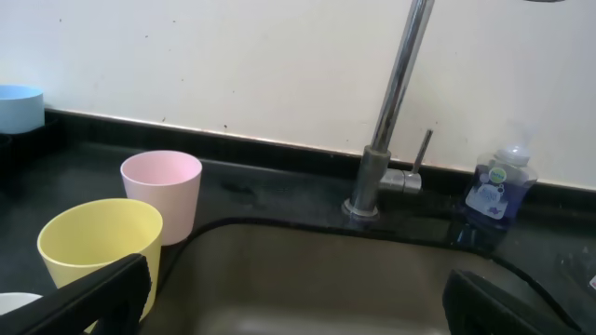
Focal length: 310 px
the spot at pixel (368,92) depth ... 0.46 meters
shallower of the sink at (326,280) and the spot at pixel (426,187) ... the sink at (326,280)
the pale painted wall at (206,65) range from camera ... 0.45 meters
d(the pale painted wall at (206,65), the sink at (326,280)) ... 0.34 meters
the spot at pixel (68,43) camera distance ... 0.44 meters
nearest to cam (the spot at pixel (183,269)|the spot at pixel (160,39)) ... the spot at pixel (183,269)
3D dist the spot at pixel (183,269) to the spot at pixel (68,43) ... 0.38 meters
